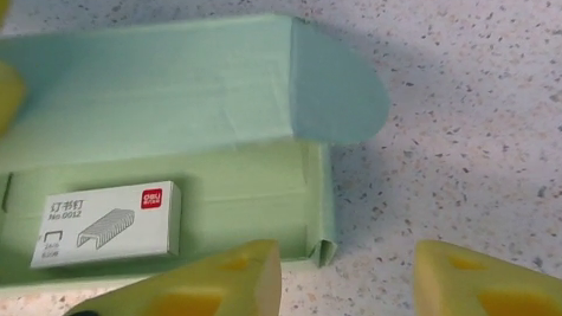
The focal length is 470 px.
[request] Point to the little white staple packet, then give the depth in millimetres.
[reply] (109, 223), 193 millimetres
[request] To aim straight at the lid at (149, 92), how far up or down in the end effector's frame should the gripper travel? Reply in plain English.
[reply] On the wrist cam picture, the lid at (149, 92) is away from where the fingers aim, vertically, by 27 millimetres up.
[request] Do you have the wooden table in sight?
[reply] no
